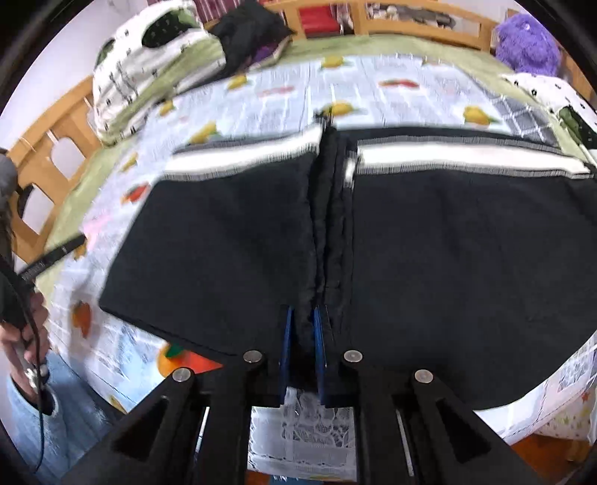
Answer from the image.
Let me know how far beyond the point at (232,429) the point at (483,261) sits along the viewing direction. It's 3.7 inches farther away.
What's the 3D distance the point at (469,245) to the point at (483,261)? ~0.7 inches
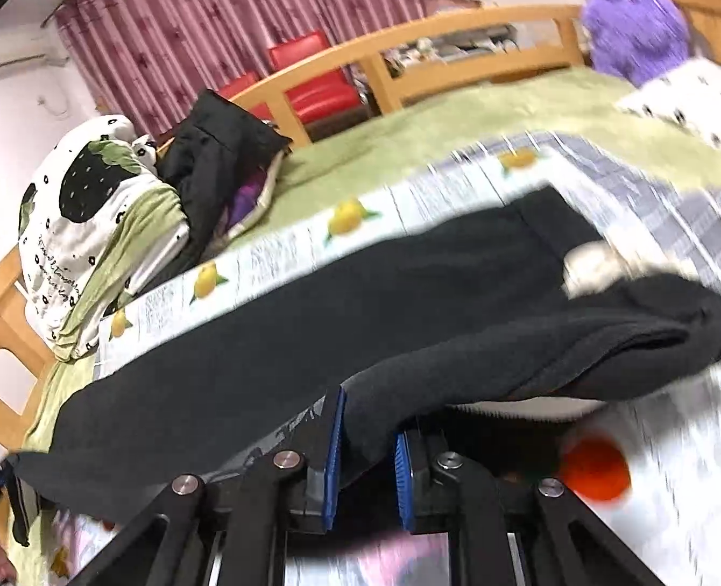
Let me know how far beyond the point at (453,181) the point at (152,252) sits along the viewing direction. It's 5.9 inches farther away.
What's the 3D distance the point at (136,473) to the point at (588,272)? ~18.6 inches
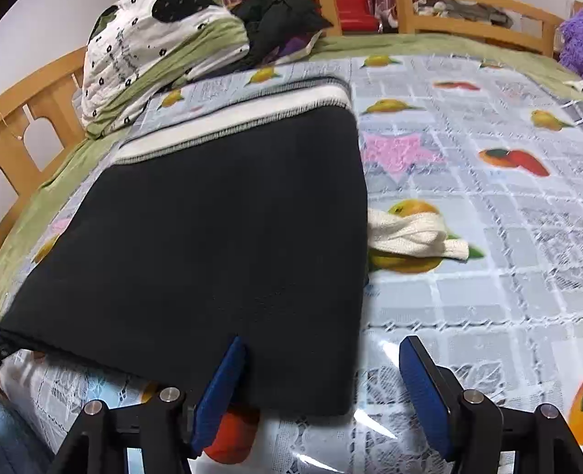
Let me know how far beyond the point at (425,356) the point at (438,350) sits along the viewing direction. It's 1.3 inches farther away.
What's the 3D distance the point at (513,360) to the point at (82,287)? ~11.2 inches
